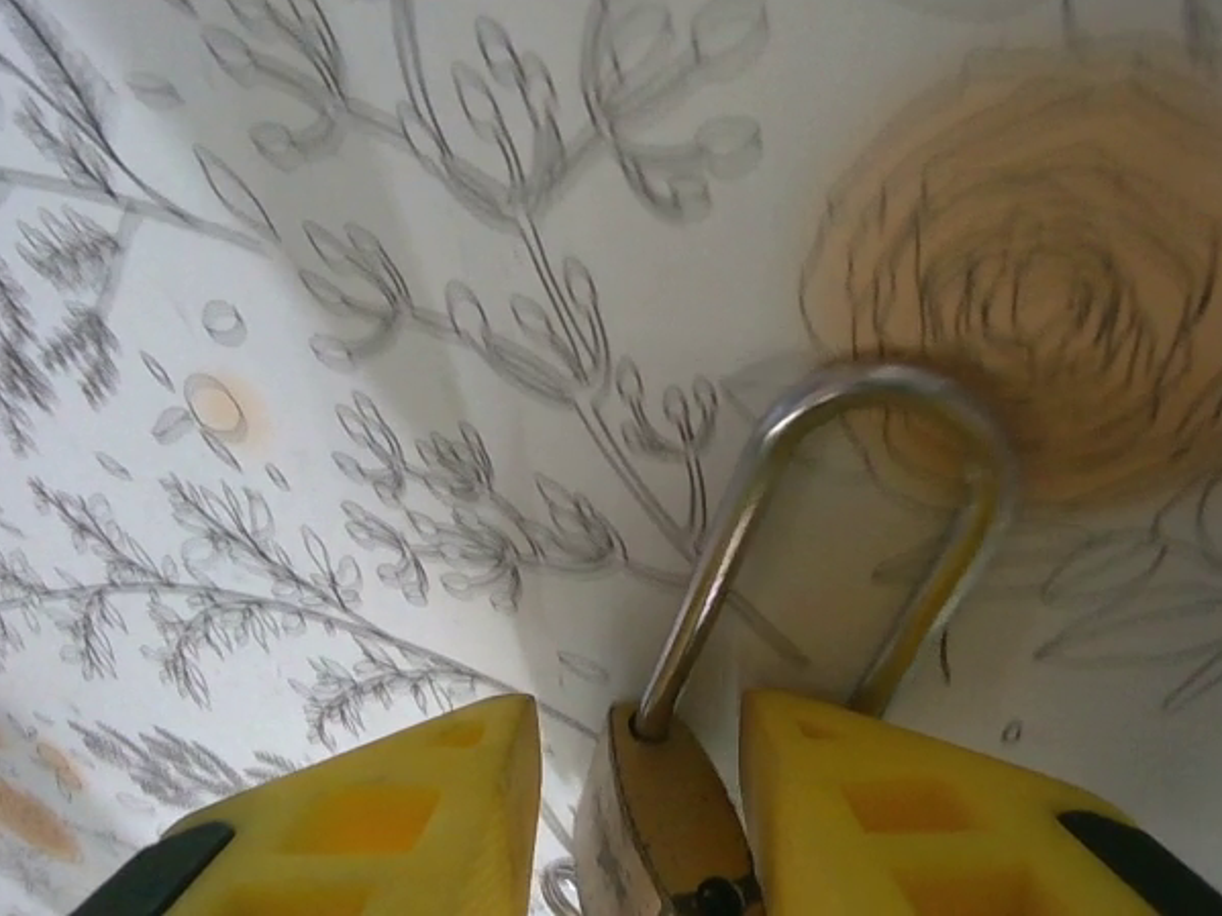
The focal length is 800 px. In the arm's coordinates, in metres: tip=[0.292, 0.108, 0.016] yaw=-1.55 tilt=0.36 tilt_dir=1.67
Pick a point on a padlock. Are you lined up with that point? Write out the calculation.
Padlock: at (690, 825)
Going straight down, the gripper lands at: (640, 729)
Offset right in the image ≈ 0.009 m
Offset up in the image ≈ -0.001 m
Image right, in the arm's axes = (cos(yaw), sin(yaw)) = (cos(-1.55), sin(-1.55)) = (0.021, -1.000)
Image up, in the arm's axes = (-sin(yaw), cos(yaw)) = (1.000, 0.021)
Move = offset right * image right + offset up * image up = 0.009 * (0.021, -1.000) + (-0.001) * (1.000, 0.021) = (-0.001, -0.009) m
New position = tip + move = (0.292, 0.108) + (-0.001, -0.009) = (0.291, 0.099) m
Distance to move = sqrt((-0.001)^2 + (-0.009)^2) = 0.009 m
Lined up (within 0.02 m)? 0.009 < 0.02, so yes
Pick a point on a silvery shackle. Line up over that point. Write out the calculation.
Silvery shackle: at (870, 458)
Going straight down, the gripper lands at: (640, 729)
Offset right in the image ≈ 0.021 m
Offset up in the image ≈ 0.038 m
Image right, in the arm's axes = (cos(yaw), sin(yaw)) = (cos(-1.55), sin(-1.55)) = (0.021, -1.000)
Image up, in the arm's axes = (-sin(yaw), cos(yaw)) = (1.000, 0.021)
Move = offset right * image right + offset up * image up = 0.021 * (0.021, -1.000) + 0.038 * (1.000, 0.021) = (0.038, -0.020) m
New position = tip + move = (0.292, 0.108) + (0.038, -0.020) = (0.330, 0.088) m
Distance to move = sqrt(0.038^2 + (-0.020)^2) = 0.043 m
Lined up to begin with (within 0.02 m)? 0.043 >= 0.02, so no
